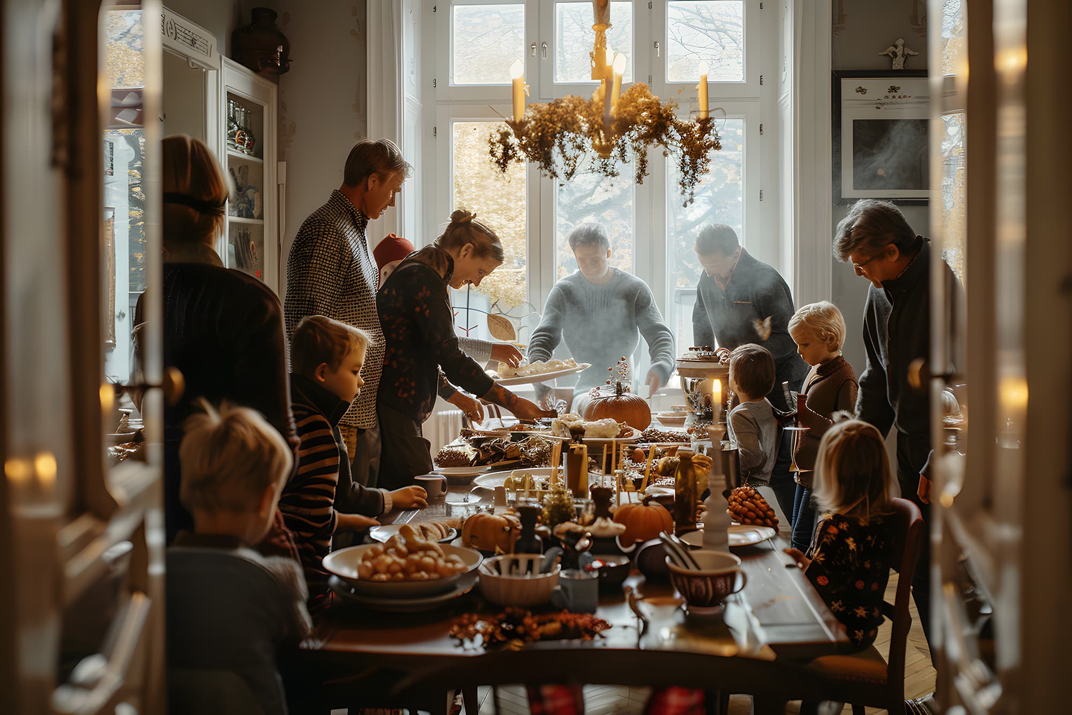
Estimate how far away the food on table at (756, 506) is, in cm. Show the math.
Opposite edges: (727, 509), (773, 509)
True size ≈ 10.9 cm
Size in pixels = 773 − 727 = 46 px
Focal length ≈ 800 px
Depth = focal length × true size / size in pixels = 800 × 10.9 / 46 = 189.6 cm
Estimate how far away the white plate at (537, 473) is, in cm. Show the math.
Opposite edges: (473, 480), (598, 473)
True size ≈ 34.2 cm
Size in pixels = √((598 − 473)² + (480 − 473)²) = 125 px
Depth = focal length × true size / size in pixels = 800 × 34.2 / 125 = 218.9 cm
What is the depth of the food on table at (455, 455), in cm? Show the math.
Opposite edges: (435, 457), (476, 456)
True size ≈ 12.3 cm
Size in pixels = √((476 − 435)² + (457 − 456)²) = 41 px
Depth = focal length × true size / size in pixels = 800 × 12.3 / 41 = 240.0 cm
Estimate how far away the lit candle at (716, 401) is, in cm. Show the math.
Opposite edges: (717, 378), (716, 424)
True size ≈ 9.9 cm
Size in pixels = √((717 − 716)² + (424 − 378)²) = 46 px
Depth = focal length × true size / size in pixels = 800 × 9.9 / 46 = 172.2 cm
